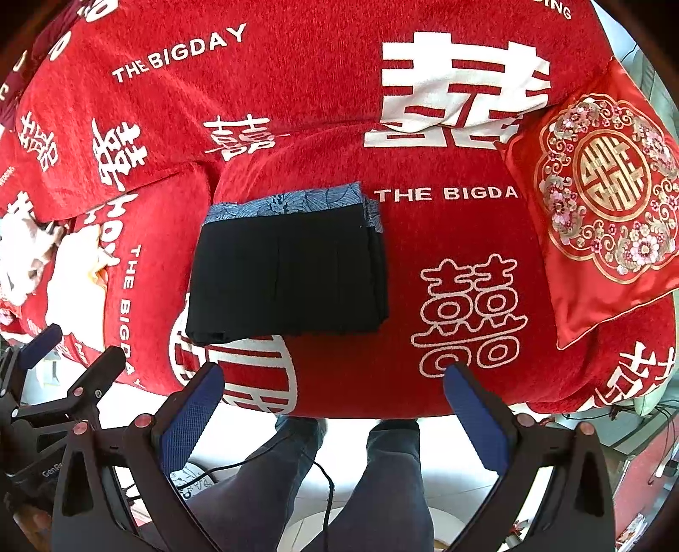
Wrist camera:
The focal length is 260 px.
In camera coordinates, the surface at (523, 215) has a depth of 0.355 m.
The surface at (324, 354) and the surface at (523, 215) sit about 0.420 m from each other.
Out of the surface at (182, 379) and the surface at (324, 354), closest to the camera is the surface at (324, 354).
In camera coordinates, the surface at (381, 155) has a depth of 0.430 m.
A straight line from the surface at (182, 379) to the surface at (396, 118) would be 0.662 m long.
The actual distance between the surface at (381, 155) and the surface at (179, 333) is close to 0.510 m.
